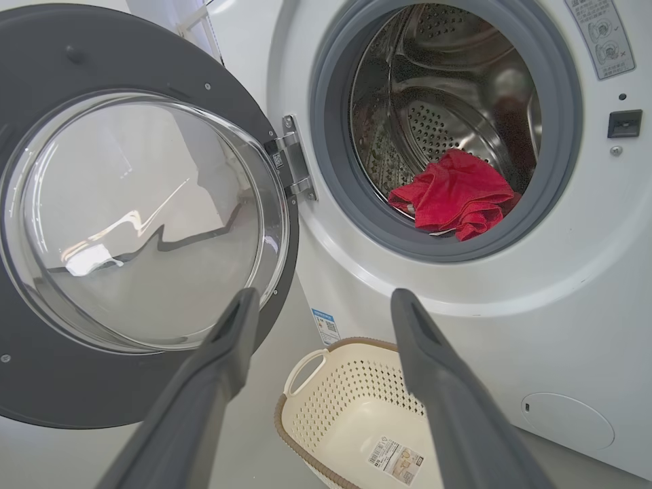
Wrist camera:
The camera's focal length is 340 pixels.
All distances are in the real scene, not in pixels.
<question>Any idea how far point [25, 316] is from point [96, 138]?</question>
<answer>17.1 centimetres</answer>
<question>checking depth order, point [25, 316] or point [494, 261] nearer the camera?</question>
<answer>point [25, 316]</answer>
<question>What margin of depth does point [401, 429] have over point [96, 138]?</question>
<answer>22.7 centimetres</answer>
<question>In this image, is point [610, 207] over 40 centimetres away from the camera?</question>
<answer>no</answer>
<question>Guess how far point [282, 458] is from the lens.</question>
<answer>53.5 centimetres</answer>
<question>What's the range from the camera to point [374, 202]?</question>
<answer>50.6 centimetres</answer>
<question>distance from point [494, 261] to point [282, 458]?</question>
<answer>45.5 centimetres</answer>
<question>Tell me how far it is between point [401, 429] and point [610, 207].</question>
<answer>42.9 centimetres</answer>
